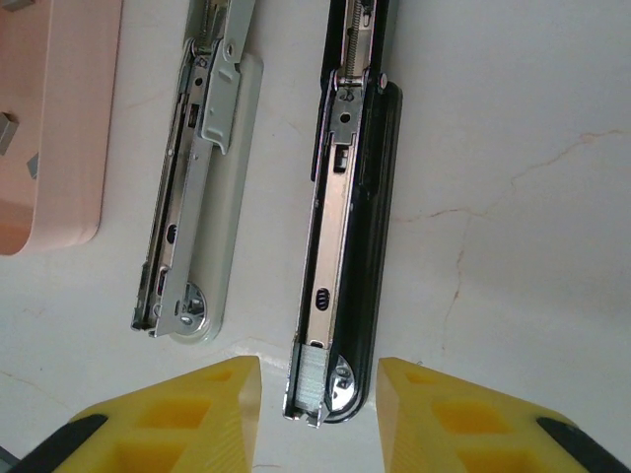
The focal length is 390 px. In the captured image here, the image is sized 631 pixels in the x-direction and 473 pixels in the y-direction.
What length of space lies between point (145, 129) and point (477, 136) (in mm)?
178

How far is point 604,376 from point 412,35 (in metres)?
0.154

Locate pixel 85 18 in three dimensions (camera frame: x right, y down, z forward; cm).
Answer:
(-12.1, -11.6, 20.3)

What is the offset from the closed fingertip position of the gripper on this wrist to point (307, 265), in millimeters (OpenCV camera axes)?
(-4, -22, 59)

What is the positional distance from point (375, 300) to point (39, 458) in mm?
131

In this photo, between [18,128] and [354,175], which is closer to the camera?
[354,175]

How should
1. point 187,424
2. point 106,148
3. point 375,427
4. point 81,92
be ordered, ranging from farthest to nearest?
1. point 106,148
2. point 81,92
3. point 375,427
4. point 187,424

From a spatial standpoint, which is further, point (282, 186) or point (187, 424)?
point (282, 186)

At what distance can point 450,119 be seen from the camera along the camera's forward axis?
0.160 m

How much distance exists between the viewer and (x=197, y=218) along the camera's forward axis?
18.4cm

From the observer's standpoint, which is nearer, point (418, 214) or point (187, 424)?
point (187, 424)

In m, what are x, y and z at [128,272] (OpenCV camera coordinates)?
(-0.110, 0.021, 0.229)

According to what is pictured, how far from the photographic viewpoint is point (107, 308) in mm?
235

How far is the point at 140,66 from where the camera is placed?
22.3 centimetres

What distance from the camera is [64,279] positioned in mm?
249

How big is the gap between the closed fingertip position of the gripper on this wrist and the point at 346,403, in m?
0.087

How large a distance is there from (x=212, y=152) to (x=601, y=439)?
0.200 metres

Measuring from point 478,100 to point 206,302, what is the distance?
6.14 inches

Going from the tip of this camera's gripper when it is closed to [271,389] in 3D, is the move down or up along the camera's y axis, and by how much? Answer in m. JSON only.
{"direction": "down", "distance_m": 0.043}

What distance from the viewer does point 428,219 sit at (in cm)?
16.4

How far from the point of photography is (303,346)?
154 millimetres

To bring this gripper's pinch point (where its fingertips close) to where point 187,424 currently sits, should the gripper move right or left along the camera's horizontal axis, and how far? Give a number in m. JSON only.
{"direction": "left", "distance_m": 0.025}

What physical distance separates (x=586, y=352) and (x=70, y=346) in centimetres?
28.0

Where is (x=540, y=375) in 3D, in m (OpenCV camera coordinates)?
(0.088, 0.054, 0.148)

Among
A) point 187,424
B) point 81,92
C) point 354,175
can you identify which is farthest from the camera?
point 81,92

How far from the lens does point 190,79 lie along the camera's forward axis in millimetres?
178

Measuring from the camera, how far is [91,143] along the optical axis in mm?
220
